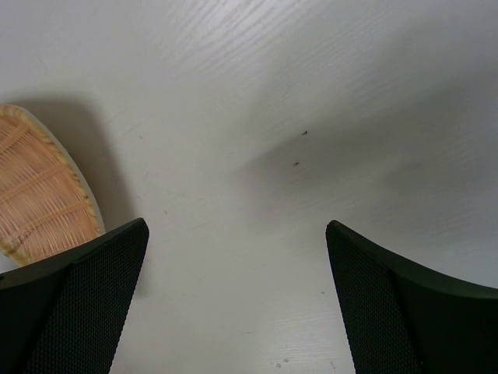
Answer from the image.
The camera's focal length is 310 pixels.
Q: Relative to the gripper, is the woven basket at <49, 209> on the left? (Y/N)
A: Y
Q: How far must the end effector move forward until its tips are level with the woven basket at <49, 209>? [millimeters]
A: 96 mm
